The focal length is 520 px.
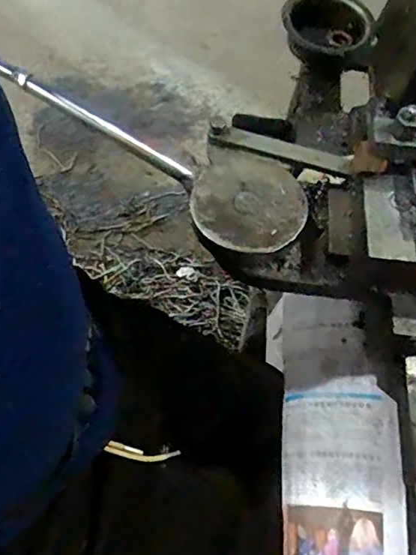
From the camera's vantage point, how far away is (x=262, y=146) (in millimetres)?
474

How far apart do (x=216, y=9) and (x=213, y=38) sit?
0.08 m

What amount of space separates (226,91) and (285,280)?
52.99 inches

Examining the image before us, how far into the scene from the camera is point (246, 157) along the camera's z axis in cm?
47.6

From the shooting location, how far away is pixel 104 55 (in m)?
1.72

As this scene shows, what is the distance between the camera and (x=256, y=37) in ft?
4.71

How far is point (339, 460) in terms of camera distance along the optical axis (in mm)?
496

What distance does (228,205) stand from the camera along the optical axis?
444 millimetres

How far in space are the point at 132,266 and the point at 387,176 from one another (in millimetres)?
1010

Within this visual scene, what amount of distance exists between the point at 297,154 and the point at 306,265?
9.7 cm

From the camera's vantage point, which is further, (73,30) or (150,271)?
(73,30)

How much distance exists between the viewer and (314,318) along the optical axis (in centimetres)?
58.1

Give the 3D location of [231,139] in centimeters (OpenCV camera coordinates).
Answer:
(2.2, -12.5, 47.6)

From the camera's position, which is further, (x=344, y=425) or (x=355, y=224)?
(x=344, y=425)

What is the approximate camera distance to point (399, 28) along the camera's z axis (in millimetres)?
573

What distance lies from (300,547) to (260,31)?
1.31 metres

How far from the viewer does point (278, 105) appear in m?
1.39

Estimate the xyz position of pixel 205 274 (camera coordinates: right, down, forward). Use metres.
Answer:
(-0.006, -0.009, 1.397)

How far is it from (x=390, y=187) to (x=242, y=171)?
12.7cm

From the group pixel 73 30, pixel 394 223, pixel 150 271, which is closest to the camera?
pixel 394 223

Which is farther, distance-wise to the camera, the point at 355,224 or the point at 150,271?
the point at 150,271

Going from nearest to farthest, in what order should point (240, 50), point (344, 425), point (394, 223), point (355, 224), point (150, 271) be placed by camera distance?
point (394, 223), point (355, 224), point (344, 425), point (150, 271), point (240, 50)

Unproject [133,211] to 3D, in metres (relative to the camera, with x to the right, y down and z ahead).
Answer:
(-0.210, -0.188, 1.480)
